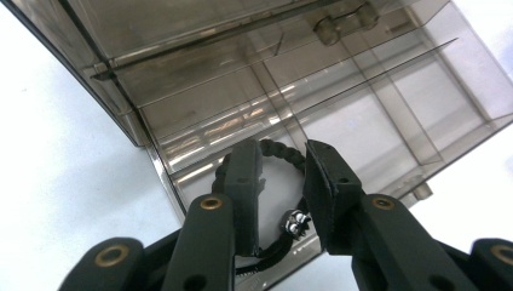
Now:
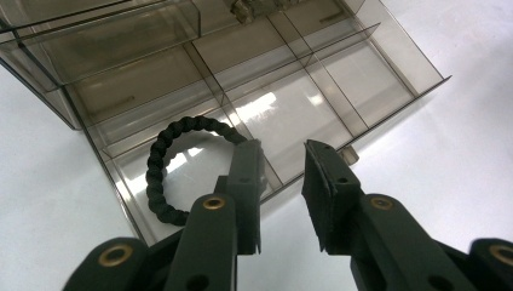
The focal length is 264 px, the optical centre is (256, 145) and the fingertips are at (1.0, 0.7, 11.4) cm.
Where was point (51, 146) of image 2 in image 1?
[114, 162]
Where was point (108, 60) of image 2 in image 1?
[183, 82]
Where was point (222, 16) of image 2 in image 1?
[302, 35]
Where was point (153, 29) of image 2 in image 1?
[229, 52]
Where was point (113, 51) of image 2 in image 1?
[188, 74]
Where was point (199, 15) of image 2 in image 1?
[281, 36]
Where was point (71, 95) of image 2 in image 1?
[142, 114]
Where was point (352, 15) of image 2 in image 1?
[421, 25]
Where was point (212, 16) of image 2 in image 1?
[295, 38]
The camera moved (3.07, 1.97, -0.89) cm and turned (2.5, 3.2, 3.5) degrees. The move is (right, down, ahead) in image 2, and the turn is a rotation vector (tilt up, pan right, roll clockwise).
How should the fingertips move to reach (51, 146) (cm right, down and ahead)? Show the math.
In image 1: (114, 162)
Lens distortion: small
With the camera's turn undone = (114, 162) rotated by (-2.5, -3.2, -3.5) degrees = (95, 184)
Disparity in x = 95 - 51 = 44 px
Pixels from centre = 95 - 256 = -161 px
Depth = (focal length × move right - pixels from centre × move ahead) / disparity = (264 × 3.07 - (-161) × (-0.89)) / 44 = (810.48 - 143.29) / 44 = 667.19 / 44 = 15.2 cm
Right of the camera ≈ -12.0 cm
Down from the camera ≈ 0.0 cm
Offset = (right, down, depth) - fingertips = (-12.0, 0.0, 15.2) - (1.0, 0.7, 11.4) = (-13.0, -0.7, 3.8) cm
Would the fingertips close on that exact spot? no
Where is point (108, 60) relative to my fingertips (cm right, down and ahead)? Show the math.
In image 1: (183, 82)
Lens distortion: small
With the camera's turn undone = (183, 82) rotated by (-2.5, -3.2, -3.5) degrees = (164, 98)
Disparity in x = 164 - 108 = 56 px
Pixels from centre = 164 - 256 = -92 px
Depth = (focal length × move right - pixels from centre × move ahead) / disparity = (264 × 3.07 - (-92) × (-0.89)) / 56 = (810.48 - 81.88) / 56 = 728.6 / 56 = 13.0 cm
Right of the camera ≈ -7.4 cm
Down from the camera ≈ -4.3 cm
Offset = (right, down, depth) - fingertips = (-7.4, -4.3, 13.0) - (1.0, 0.7, 11.4) = (-8.4, -5.0, 1.6) cm
Would the fingertips close on that exact spot? no
